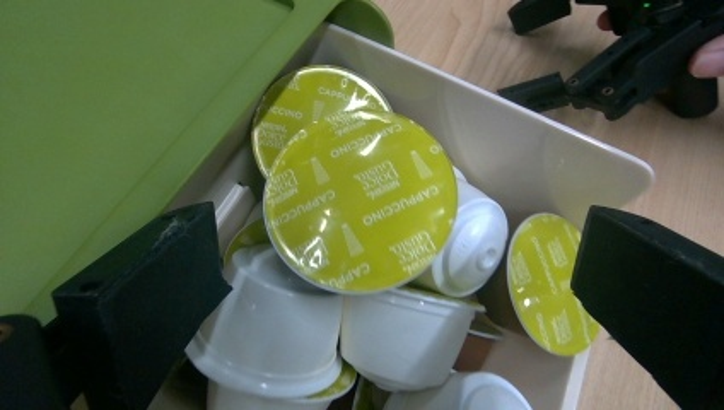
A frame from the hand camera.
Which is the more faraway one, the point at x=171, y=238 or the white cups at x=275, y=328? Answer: Farther: the white cups at x=275, y=328
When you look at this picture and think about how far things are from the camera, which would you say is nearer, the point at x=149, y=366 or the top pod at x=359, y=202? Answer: That's the point at x=149, y=366.
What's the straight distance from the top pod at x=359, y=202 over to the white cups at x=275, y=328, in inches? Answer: My estimate is 1.7in.
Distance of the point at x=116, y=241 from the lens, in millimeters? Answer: It's 79mm away.
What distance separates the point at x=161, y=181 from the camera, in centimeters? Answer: Around 8.7cm.
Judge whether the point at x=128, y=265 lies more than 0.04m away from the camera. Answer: yes
